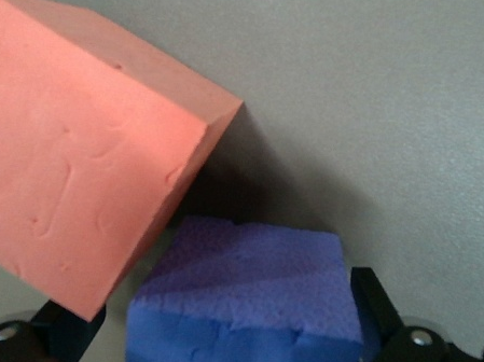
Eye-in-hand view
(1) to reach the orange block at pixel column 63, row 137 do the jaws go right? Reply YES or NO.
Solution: NO.
